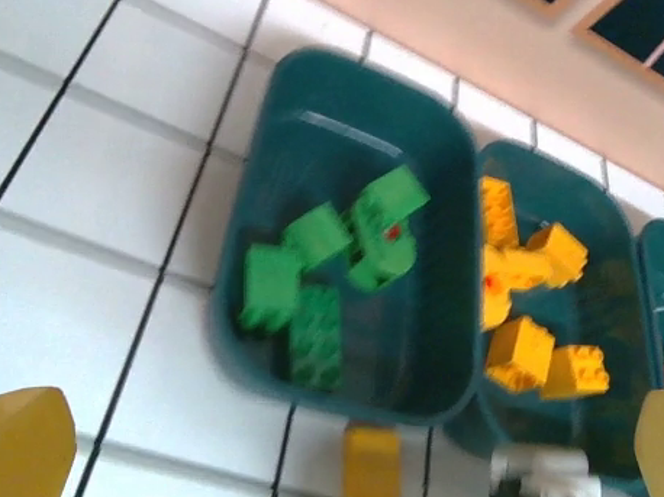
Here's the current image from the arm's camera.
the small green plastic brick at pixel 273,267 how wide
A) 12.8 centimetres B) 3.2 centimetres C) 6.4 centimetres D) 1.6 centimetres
B) 3.2 centimetres
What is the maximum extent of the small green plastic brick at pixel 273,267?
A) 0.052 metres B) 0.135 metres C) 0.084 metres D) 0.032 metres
A) 0.052 metres
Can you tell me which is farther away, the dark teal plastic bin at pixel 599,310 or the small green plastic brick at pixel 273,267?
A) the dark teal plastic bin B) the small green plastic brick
A) the dark teal plastic bin
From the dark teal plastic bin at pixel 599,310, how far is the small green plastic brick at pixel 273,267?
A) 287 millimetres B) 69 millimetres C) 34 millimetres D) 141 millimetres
A) 287 millimetres
